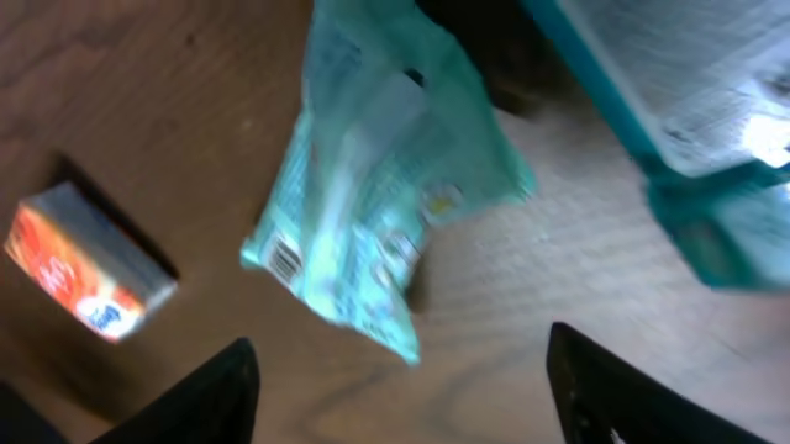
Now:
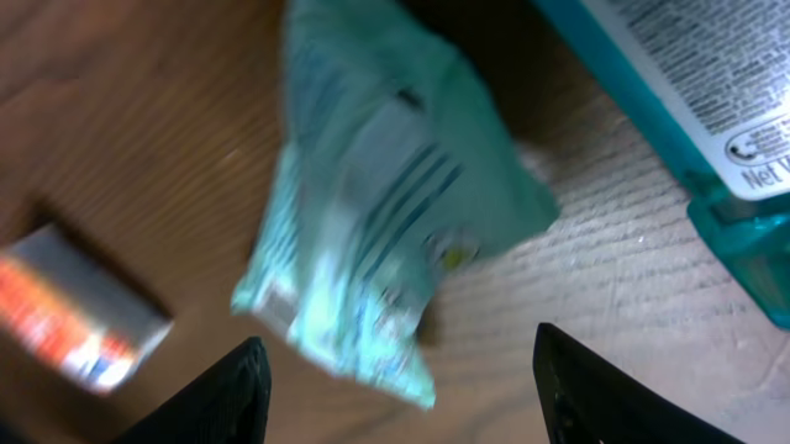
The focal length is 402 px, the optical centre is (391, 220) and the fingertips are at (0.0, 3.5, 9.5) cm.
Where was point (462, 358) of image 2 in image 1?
[447, 322]
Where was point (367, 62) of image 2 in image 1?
[380, 42]
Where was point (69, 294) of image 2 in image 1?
[85, 246]
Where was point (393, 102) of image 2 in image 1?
[402, 78]
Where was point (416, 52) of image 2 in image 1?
[421, 38]
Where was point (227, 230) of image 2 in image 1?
[238, 194]
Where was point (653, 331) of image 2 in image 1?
[614, 301]
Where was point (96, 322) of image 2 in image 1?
[108, 274]
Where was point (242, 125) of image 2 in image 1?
[260, 97]
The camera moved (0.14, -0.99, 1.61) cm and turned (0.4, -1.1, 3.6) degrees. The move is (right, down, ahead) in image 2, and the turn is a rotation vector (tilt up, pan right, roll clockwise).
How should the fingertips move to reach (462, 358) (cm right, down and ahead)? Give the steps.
Match in image 1: (447, 322)
Lens distortion: small
With the camera's turn undone = (447, 322) rotated by (-0.4, 1.1, -3.6) degrees = (461, 321)
Disparity in y = 321 − 358 = -37 px
Pixels from centre = 321 − 220 = 101 px
Depth = (focal length × move down − pixels from centre × move ahead) / disparity = (402 × (-0.99) − 101 × 1.61) / (-37) = (-397.98 − 162.61) / (-37) = -560.59 / (-37) = 15.2 cm
Right of the camera = (x − centre x) × depth / focal length = (462 − 391) × 15.2 / 402 = 2.7 cm
Down from the camera = (y − centre y) × depth / focal length = (358 − 220) × 15.2 / 402 = 5.2 cm
Offset = (right, down, depth) − fingertips = (2.7, 5.2, 15.2) − (0.0, 3.5, 9.5) = (2.7, 1.7, 5.7) cm
Would the fingertips close on that exact spot? no
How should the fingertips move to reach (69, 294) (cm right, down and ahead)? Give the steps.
Match in image 1: (85, 246)
Lens distortion: small
With the camera's turn undone = (85, 246) rotated by (-0.4, 1.1, -3.6) degrees = (99, 267)
Disparity in x = 99 − 69 = 30 px
Pixels from centre = 99 − 391 = -292 px
Depth = (focal length × move right − pixels from centre × move ahead) / disparity = (402 × 0.14 − (-292) × 1.61) / 30 = (56.28 − (-470.12)) / 30 = 526.4 / 30 = 17.5 cm
Right of the camera ≈ -14.2 cm
Down from the camera ≈ 3.3 cm
Offset = (right, down, depth) − fingertips = (-14.2, 3.3, 17.5) − (0.0, 3.5, 9.5) = (-14.2, -0.2, 8.0) cm
Would the fingertips close on that exact spot? no
